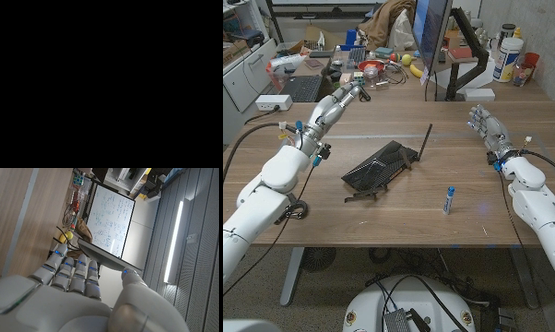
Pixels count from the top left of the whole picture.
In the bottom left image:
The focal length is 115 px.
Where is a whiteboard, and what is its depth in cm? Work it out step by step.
Position in the image: (109, 220)
Edge pixels: (88, 216), (129, 226)
Size in pixels = √((129 - 88)² + (226 - 216)²) = 42 px
True size ≈ 75.2 cm
Distance from the camera = focal length × true size / size in pixels = 115 × 75.2 / 42 = 205.9 cm
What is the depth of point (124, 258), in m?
2.465
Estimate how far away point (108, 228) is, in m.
2.044
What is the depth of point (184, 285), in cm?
153.3
